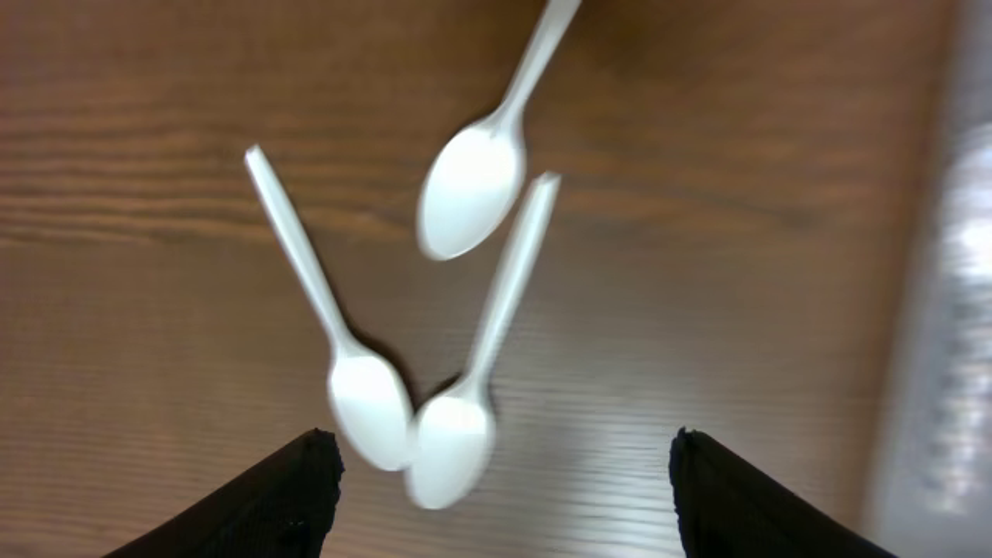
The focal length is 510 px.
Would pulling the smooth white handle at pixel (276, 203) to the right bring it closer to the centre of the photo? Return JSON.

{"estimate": "yes"}

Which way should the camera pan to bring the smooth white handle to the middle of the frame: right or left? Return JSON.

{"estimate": "left"}

